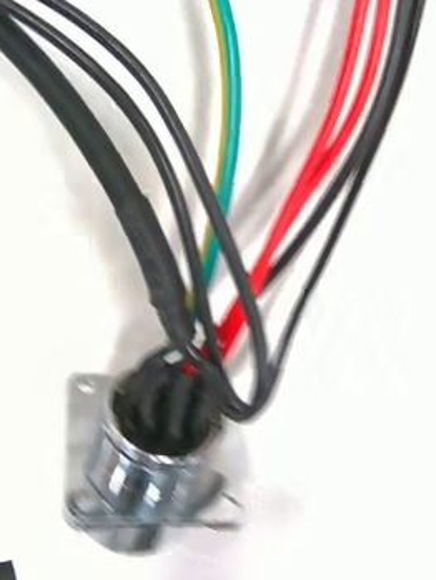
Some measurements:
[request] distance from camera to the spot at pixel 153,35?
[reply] About 12.0 cm.
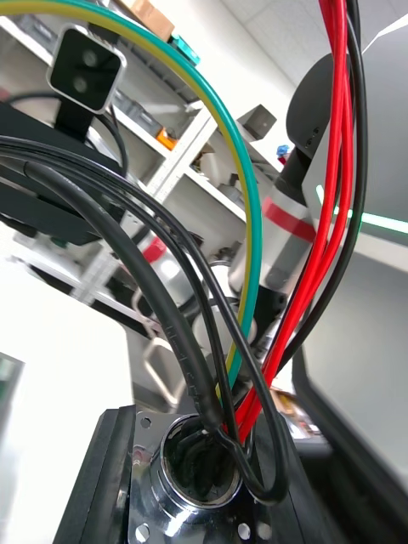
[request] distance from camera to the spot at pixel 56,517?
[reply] About 40.5 cm.
